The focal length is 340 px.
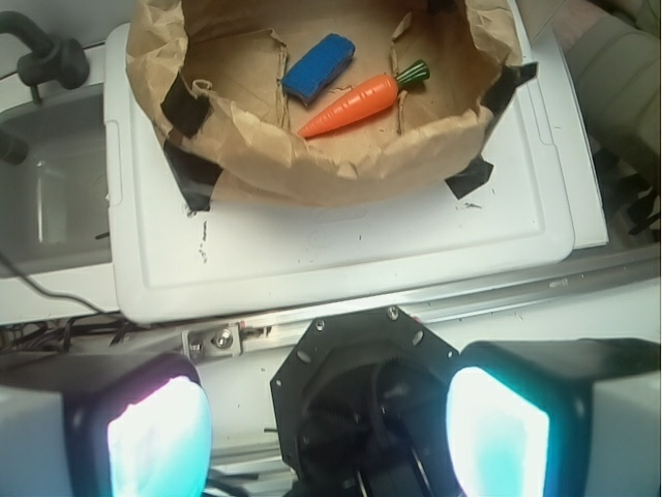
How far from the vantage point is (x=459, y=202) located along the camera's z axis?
29.7 centimetres

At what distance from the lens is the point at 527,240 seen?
0.950 feet

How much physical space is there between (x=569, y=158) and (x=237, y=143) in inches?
11.77

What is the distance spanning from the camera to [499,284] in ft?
0.95

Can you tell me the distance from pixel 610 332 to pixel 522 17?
0.31 meters

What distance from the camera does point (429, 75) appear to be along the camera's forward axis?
0.29 metres

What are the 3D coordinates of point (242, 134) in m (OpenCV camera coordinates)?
(-0.039, -0.064, 0.182)

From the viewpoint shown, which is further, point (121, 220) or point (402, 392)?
point (121, 220)

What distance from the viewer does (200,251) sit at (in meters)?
0.30

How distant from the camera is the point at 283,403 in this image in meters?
0.27

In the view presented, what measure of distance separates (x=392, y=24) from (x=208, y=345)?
338 mm

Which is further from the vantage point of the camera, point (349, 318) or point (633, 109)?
point (633, 109)

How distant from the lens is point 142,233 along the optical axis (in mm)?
304

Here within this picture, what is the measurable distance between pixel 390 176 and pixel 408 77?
6.31 inches

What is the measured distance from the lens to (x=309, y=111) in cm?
30.9

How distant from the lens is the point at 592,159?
0.30 m

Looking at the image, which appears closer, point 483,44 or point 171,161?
point 483,44

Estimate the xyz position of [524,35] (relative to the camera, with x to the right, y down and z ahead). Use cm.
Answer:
(20.2, -20.9, 30.4)

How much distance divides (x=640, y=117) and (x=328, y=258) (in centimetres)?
45.1

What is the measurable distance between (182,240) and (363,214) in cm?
16.2

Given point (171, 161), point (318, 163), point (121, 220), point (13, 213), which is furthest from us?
point (13, 213)

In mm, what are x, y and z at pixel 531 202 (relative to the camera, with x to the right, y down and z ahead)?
(192, -45, 294)

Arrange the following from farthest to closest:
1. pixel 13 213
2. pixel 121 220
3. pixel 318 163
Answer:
pixel 13 213 → pixel 121 220 → pixel 318 163
